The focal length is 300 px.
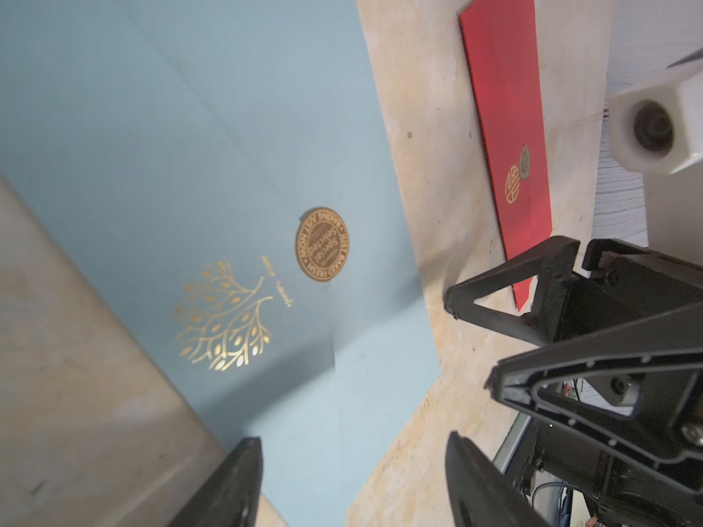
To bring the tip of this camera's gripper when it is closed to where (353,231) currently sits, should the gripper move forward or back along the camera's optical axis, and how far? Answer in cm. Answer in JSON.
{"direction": "forward", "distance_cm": 2.5}

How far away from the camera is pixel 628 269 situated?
134mm

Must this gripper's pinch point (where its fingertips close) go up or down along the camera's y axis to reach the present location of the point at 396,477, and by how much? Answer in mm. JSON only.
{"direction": "down", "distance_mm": 58}

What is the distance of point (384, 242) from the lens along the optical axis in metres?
0.132

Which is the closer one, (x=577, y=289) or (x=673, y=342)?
(x=673, y=342)

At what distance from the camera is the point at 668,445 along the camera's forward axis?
0.101 metres

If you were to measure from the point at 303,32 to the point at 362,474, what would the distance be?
0.170m

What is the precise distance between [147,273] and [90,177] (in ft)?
0.072

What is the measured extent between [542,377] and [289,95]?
0.124 m

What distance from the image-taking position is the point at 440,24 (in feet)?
0.472

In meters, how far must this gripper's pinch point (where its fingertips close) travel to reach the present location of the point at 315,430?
0.027

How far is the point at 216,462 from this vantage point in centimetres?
8.7

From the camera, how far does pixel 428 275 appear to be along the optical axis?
6.34 inches

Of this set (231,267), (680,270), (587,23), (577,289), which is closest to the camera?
(231,267)

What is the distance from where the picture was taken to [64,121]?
0.194 ft

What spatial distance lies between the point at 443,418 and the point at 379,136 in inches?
6.71

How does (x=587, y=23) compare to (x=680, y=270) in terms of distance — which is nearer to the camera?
(x=680, y=270)

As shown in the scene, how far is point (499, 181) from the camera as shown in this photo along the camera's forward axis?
0.210 metres

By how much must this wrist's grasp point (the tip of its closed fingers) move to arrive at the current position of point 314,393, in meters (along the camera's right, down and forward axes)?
(-0.013, -0.008, 0.020)

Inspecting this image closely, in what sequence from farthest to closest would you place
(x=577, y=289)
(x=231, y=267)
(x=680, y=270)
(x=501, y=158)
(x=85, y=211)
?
(x=501, y=158)
(x=577, y=289)
(x=680, y=270)
(x=231, y=267)
(x=85, y=211)

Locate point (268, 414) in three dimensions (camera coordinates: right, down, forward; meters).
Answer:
(-0.029, 0.049, 0.099)

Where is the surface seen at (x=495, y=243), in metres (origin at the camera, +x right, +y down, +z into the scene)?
(0.107, -0.014, 0.222)

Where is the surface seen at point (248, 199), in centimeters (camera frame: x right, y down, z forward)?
(-3.0, -1.7, 8.7)

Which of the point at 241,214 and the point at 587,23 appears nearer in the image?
the point at 241,214

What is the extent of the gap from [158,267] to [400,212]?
9.9cm

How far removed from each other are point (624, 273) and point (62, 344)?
202mm

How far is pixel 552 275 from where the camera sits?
0.163 meters
